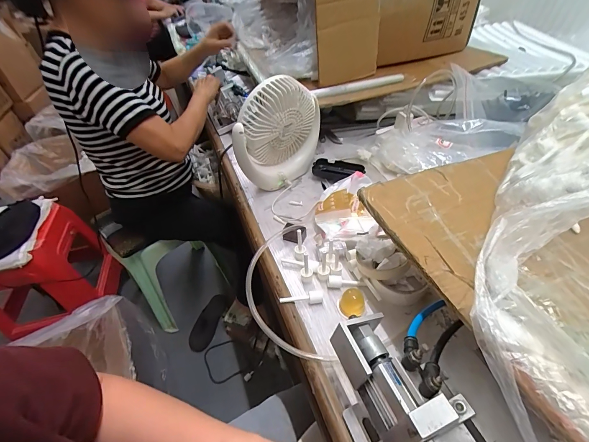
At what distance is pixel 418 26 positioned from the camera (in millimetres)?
761

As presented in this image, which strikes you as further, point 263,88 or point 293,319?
point 263,88

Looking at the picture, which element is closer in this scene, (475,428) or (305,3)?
(475,428)

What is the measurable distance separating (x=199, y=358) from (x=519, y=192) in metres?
1.13

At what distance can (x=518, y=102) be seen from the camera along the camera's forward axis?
2.446ft

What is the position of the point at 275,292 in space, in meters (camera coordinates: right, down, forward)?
(-0.029, 0.113, 0.487)

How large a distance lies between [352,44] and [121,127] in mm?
561

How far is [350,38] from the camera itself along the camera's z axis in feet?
2.34

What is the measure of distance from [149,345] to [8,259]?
0.51m

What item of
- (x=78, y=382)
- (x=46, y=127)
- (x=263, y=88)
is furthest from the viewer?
(x=46, y=127)

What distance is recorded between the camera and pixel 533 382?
0.22 metres

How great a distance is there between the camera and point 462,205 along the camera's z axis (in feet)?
1.31

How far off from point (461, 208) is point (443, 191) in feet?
0.12

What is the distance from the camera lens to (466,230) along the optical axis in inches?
14.27

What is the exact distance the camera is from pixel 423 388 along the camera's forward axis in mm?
285

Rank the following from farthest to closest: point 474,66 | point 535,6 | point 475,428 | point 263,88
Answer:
point 535,6
point 474,66
point 263,88
point 475,428

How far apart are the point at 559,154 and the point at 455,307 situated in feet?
0.88

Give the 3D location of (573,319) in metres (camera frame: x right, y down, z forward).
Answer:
(0.246, 0.087, 0.273)

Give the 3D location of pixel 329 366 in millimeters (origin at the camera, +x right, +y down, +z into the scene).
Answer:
(45, 187, 399)

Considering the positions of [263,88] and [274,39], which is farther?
[274,39]

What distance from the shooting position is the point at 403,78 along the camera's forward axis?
0.75 m

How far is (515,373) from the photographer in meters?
0.23

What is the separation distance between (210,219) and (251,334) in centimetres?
46.8
